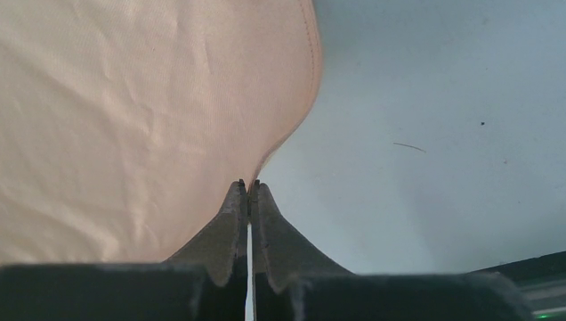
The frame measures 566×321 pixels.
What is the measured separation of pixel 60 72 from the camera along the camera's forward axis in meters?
0.243

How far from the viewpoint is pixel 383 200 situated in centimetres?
21.1

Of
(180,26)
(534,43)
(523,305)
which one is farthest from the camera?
(180,26)

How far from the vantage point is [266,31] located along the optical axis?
19.1cm

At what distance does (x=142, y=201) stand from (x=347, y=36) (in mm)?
179

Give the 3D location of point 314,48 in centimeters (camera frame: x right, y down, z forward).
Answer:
(1.5, -5.5, 18.7)

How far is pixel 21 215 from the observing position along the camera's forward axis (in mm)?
317

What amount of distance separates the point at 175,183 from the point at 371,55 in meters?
0.147

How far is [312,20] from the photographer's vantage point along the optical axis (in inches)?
7.16

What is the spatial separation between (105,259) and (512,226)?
0.928ft

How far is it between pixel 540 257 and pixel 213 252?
0.187m

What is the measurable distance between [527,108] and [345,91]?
3.08 inches

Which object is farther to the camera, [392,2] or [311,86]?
[311,86]

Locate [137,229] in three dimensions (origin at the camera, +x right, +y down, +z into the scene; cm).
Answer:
(-10.9, 5.1, 28.0)

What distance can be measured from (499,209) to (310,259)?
0.500 ft

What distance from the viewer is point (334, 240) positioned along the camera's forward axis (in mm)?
232

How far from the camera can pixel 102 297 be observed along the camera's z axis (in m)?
0.031

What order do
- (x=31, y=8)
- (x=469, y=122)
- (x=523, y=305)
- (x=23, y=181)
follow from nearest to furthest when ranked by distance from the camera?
(x=523, y=305) → (x=469, y=122) → (x=31, y=8) → (x=23, y=181)

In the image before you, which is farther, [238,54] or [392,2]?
[238,54]

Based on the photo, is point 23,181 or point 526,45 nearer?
point 526,45

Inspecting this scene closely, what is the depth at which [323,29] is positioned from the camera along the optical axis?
0.183 meters

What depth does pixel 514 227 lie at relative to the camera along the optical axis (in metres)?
0.197

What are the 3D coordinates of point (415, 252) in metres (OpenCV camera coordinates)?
(0.072, 0.051, 0.219)
